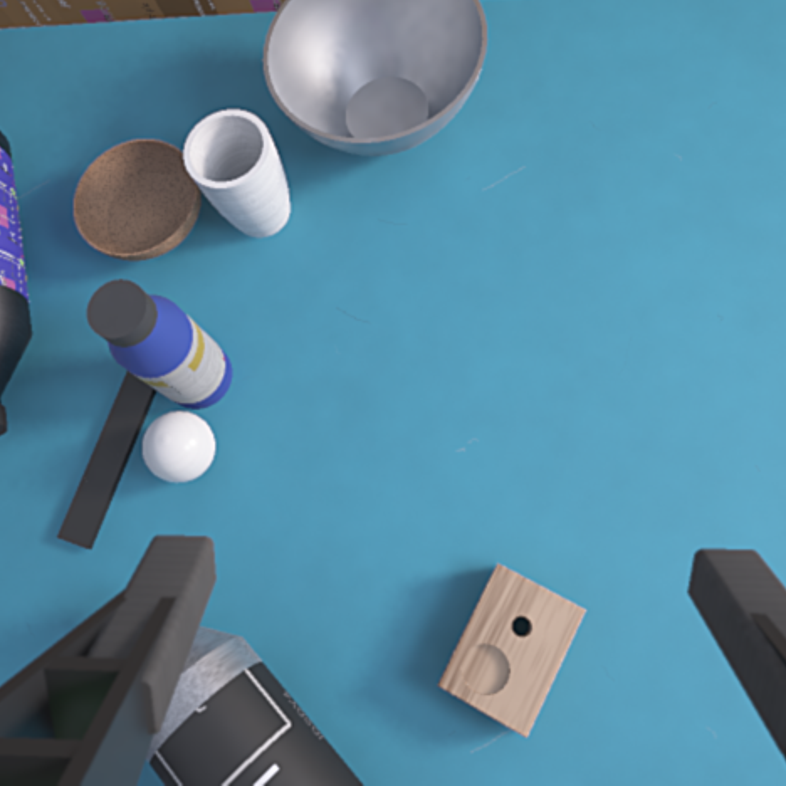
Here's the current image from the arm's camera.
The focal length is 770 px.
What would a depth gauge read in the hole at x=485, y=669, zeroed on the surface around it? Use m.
0.004

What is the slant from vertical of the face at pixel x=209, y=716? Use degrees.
73

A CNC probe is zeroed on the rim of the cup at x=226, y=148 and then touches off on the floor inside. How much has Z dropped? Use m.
0.065

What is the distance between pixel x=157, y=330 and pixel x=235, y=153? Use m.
0.145

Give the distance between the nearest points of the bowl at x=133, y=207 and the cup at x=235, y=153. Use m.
0.010

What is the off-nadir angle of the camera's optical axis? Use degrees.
17

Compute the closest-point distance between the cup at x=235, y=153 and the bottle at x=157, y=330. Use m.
0.068

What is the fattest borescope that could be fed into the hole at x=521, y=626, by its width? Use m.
0.010

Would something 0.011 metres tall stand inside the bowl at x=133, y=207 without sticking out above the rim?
yep

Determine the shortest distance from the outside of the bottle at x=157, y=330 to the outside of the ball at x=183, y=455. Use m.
0.007

